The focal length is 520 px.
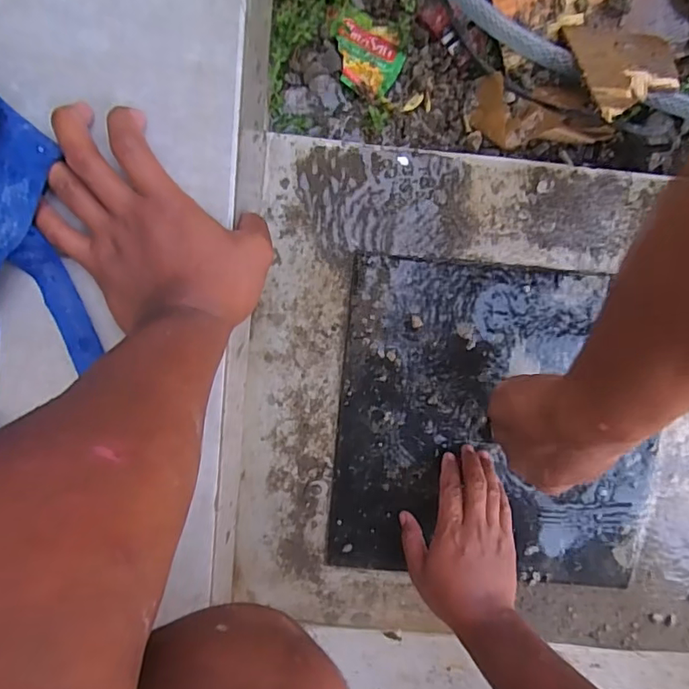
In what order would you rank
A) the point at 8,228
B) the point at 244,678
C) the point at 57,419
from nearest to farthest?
the point at 244,678 → the point at 57,419 → the point at 8,228

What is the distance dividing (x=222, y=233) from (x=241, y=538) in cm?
36.6

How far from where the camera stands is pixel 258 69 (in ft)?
1.249

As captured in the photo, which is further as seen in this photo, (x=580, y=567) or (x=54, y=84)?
(x=580, y=567)

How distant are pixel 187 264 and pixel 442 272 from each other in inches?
11.16

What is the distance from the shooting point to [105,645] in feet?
0.415

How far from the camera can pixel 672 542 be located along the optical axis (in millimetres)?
572

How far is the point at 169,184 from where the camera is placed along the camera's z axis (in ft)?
1.042

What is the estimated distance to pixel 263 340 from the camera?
0.529m

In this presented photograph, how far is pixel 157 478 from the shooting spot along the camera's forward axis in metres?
0.183

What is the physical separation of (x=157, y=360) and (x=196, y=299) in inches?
3.19

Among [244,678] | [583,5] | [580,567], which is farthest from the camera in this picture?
[580,567]

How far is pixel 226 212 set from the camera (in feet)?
1.150

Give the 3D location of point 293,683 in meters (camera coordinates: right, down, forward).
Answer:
(-0.016, 0.106, 0.159)

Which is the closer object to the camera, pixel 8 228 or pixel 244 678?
pixel 244 678

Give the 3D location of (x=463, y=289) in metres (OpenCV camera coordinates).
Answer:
(0.120, -0.055, 0.522)

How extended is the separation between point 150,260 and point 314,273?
226 mm

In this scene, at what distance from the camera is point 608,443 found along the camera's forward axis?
0.326m

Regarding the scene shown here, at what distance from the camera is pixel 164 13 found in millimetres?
331

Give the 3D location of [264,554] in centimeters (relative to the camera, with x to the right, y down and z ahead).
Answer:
(-8.8, 23.1, 56.4)

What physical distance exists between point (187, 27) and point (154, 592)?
1.079ft

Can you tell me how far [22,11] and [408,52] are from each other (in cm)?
34.2

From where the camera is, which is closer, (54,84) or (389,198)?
(54,84)
